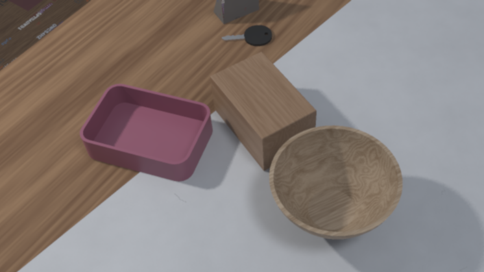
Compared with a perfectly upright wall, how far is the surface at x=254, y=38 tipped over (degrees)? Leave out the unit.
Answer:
90
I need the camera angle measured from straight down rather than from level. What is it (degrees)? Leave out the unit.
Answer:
38
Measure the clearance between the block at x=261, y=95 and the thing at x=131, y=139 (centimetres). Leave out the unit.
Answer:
1.2
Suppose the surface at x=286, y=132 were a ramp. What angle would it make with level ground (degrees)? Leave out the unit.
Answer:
90
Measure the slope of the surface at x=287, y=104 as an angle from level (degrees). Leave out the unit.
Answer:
0
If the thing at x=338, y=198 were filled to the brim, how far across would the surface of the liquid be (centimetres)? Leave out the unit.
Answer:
9.0
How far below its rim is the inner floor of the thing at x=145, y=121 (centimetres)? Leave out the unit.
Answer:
2.2
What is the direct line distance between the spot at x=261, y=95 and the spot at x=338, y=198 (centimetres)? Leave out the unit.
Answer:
10.5
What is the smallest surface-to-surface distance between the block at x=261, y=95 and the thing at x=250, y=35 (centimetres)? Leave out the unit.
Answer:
5.4
